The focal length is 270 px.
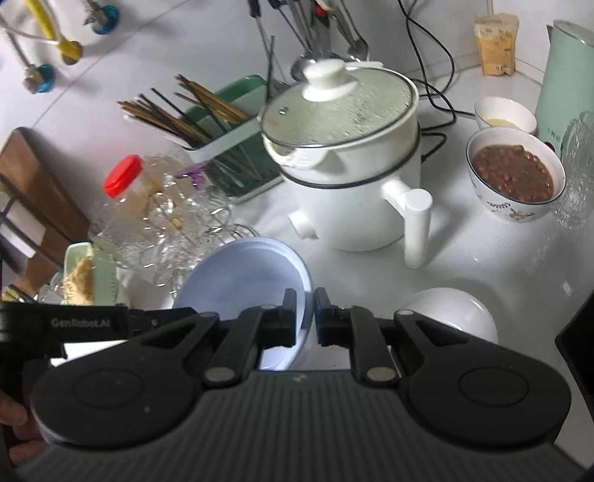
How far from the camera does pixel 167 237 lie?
385mm

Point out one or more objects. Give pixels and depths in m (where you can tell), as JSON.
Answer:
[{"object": "mint kettle", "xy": [568, 78]}, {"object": "small white bowl", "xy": [505, 117], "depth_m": 0.352}, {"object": "upturned white bowl", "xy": [451, 315], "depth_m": 0.249}, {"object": "glass lid", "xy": [354, 111]}]

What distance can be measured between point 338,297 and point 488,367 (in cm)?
28.5

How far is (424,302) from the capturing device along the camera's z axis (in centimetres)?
25.1

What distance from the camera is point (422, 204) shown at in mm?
216

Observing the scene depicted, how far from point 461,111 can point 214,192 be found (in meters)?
0.485

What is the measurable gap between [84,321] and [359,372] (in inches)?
5.11

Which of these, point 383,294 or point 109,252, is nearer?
point 383,294

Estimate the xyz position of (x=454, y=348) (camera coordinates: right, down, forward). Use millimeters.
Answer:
(41, 32, 60)

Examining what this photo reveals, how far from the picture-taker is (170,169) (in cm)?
40.2

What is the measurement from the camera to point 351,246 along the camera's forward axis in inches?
13.70

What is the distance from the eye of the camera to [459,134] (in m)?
0.426

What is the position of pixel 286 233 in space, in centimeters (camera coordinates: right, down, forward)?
(-2.2, 1.0, 41.7)

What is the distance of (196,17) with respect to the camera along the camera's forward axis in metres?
0.330

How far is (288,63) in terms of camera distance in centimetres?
41.5

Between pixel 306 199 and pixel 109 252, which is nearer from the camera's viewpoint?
pixel 306 199

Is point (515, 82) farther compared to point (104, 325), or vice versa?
point (515, 82)

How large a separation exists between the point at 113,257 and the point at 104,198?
0.195m
